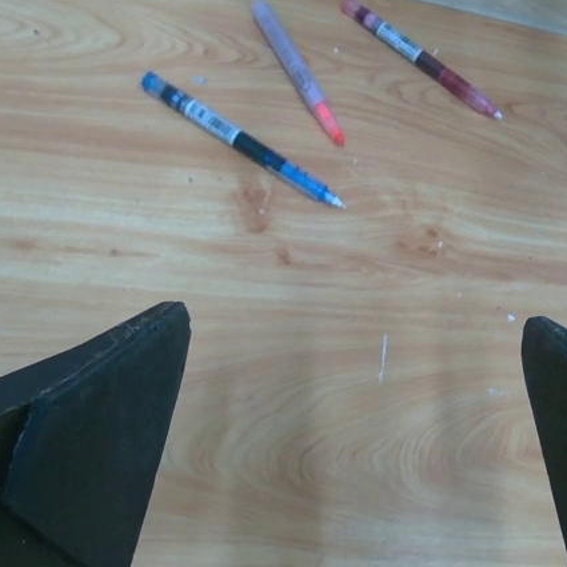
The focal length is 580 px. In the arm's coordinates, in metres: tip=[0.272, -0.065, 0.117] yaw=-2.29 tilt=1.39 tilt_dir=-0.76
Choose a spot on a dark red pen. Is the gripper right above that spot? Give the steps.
Dark red pen: pixel (422, 58)
Where the gripper would land: (300, 420)
Error right in the image ≈ 0.056 m
Error up in the image ≈ 0.212 m
Image right, in the arm's axes = (cos(yaw), sin(yaw)) = (cos(-2.29), sin(-2.29)) = (-0.659, -0.752)
Image up, in the arm's axes = (-sin(yaw), cos(yaw)) = (0.752, -0.659)
Move = error right × image right + error up × image up = 0.056 × (-0.659, -0.752) + 0.212 × (0.752, -0.659) = (0.123, -0.182) m
New position = tip + move = (0.272, -0.065) + (0.123, -0.182) = (0.395, -0.247) m
Length of the move = √(0.123² + (-0.182)²) = 0.220 m
Lined up (within 0.02 m)? 0.220 ≥ 0.02, so no
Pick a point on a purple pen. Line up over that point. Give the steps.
Purple pen: pixel (294, 63)
Where the gripper would land: (300, 420)
Error right in the image ≈ -0.019 m
Error up in the image ≈ 0.187 m
Image right, in the arm's axes = (cos(yaw), sin(yaw)) = (cos(-2.29), sin(-2.29)) = (-0.659, -0.752)
Image up, in the arm's axes = (-sin(yaw), cos(yaw)) = (0.752, -0.659)
Move = error right × image right + error up × image up = -0.019 × (-0.659, -0.752) + 0.187 × (0.752, -0.659) = (0.153, -0.109) m
New position = tip + move = (0.272, -0.065) + (0.153, -0.109) = (0.425, -0.174) m
Length of the move = √(0.153² + (-0.109)²) = 0.188 m
Lined up before the move (within 0.02 m)? 0.188 ≥ 0.02, so no
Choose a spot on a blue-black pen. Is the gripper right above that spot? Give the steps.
Blue-black pen: pixel (242, 140)
Where the gripper would land: (300, 420)
Error right in the image ≈ -0.040 m
Error up in the image ≈ 0.132 m
Image right, in the arm's axes = (cos(yaw), sin(yaw)) = (cos(-2.29), sin(-2.29)) = (-0.659, -0.752)
Image up, in the arm's axes = (-sin(yaw), cos(yaw)) = (0.752, -0.659)
Move = error right × image right + error up × image up = -0.040 × (-0.659, -0.752) + 0.132 × (0.752, -0.659) = (0.126, -0.057) m
New position = tip + move = (0.272, -0.065) + (0.126, -0.057) = (0.398, -0.122) m
Length of the move = √(0.126² + (-0.057)²) = 0.138 m
Lined up (within 0.02 m)? 0.138 ≥ 0.02, so no
